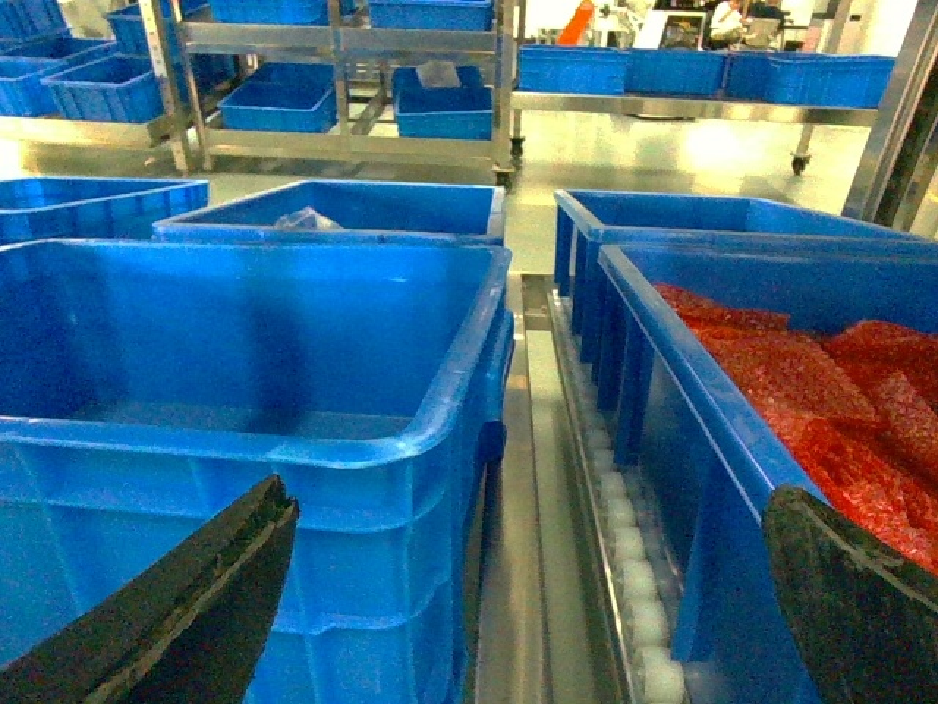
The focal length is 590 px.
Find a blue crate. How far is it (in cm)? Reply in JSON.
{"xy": [402, 213], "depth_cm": 99.3}
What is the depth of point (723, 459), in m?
0.241
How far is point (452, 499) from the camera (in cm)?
23.4
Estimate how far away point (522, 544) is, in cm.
37.6
